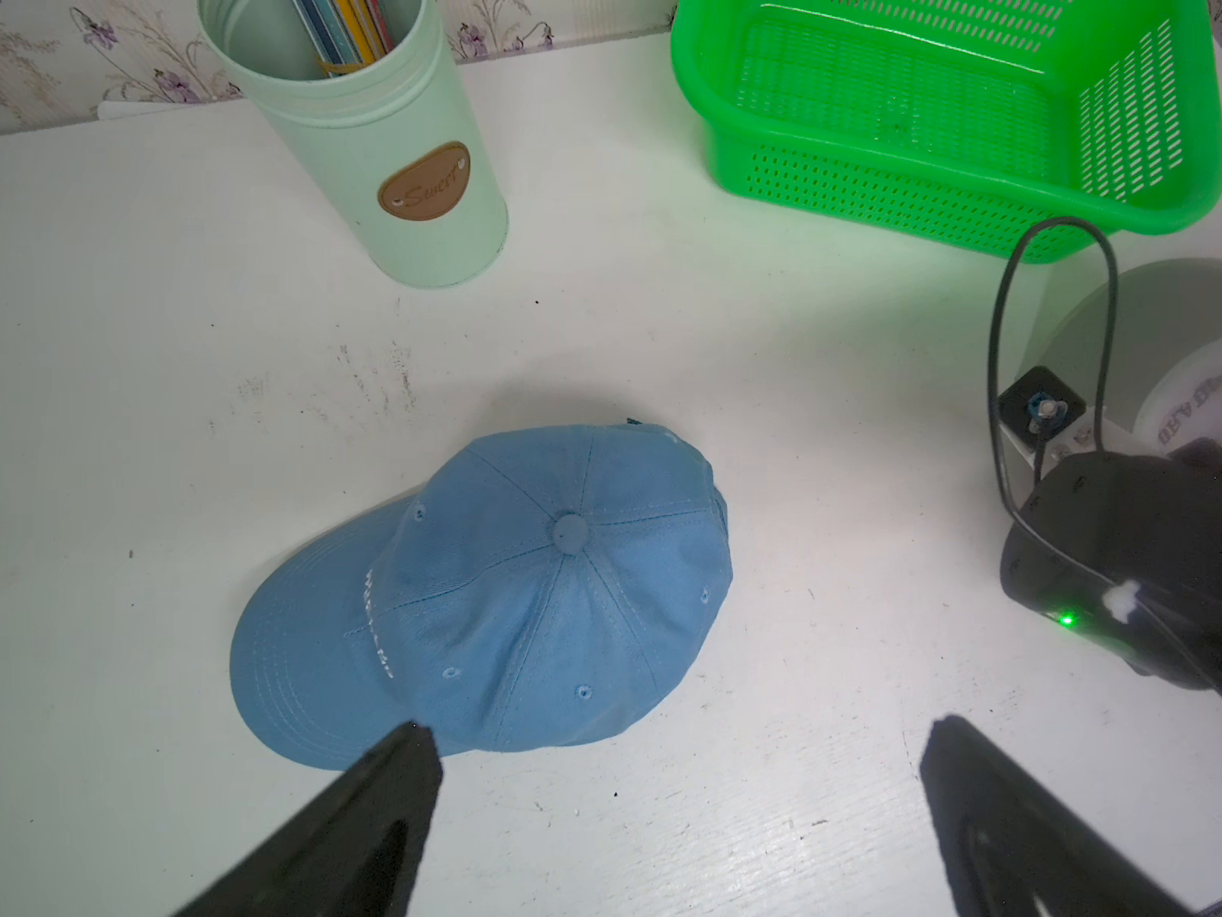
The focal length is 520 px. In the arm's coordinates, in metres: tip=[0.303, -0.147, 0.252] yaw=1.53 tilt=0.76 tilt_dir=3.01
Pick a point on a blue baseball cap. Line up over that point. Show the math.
Blue baseball cap: pixel (515, 602)
Going straight down, the gripper lands at: (655, 665)
Offset right in the picture ≈ -0.061 m
Offset up in the picture ≈ 0.027 m
Picture right, in the arm's axes = (cos(yaw), sin(yaw)) = (cos(1.53), sin(1.53)) = (0.041, 0.999)
Picture up, in the arm's axes = (-sin(yaw), cos(yaw)) = (-0.999, 0.041)
Move = offset right × picture right + offset up × picture up = -0.061 × (0.041, 0.999) + 0.027 × (-0.999, 0.041) = (-0.029, -0.060) m
Target = tip + move = (0.303, -0.147) + (-0.029, -0.060) = (0.274, -0.207) m
Distance to move = √((-0.029)² + (-0.060)²) = 0.067 m
Lined up before moving (within 0.02 m)? 0.067 ≥ 0.02, so no
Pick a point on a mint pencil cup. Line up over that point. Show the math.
Mint pencil cup: pixel (387, 157)
Going straight down, the gripper lands at: (655, 665)
Offset right in the picture ≈ -0.146 m
Offset up in the picture ≈ 0.239 m
Picture right, in the arm's axes = (cos(yaw), sin(yaw)) = (cos(1.53), sin(1.53)) = (0.041, 0.999)
Picture up, in the arm's axes = (-sin(yaw), cos(yaw)) = (-0.999, 0.041)
Move = offset right × picture right + offset up × picture up = -0.146 × (0.041, 0.999) + 0.239 × (-0.999, 0.041) = (-0.245, -0.136) m
Target = tip + move = (0.303, -0.147) + (-0.245, -0.136) = (0.058, -0.283) m
Distance to move = √((-0.245)² + (-0.136)²) = 0.280 m
Lined up before moving (within 0.02 m)? 0.280 ≥ 0.02, so no
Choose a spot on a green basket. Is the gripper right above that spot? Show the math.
Green basket: pixel (913, 189)
Going straight down, the gripper lands at: (655, 665)
Offset right in the picture ≈ 0.177 m
Offset up in the picture ≈ 0.287 m
Picture right, in the arm's axes = (cos(yaw), sin(yaw)) = (cos(1.53), sin(1.53)) = (0.041, 0.999)
Picture up, in the arm's axes = (-sin(yaw), cos(yaw)) = (-0.999, 0.041)
Move = offset right × picture right + offset up × picture up = 0.177 × (0.041, 0.999) + 0.287 × (-0.999, 0.041) = (-0.279, 0.189) m
Target = tip + move = (0.303, -0.147) + (-0.279, 0.189) = (0.024, 0.042) m
Distance to move = √((-0.279)² + 0.189²) = 0.337 m
Lined up (within 0.02 m)? 0.337 ≥ 0.02, so no
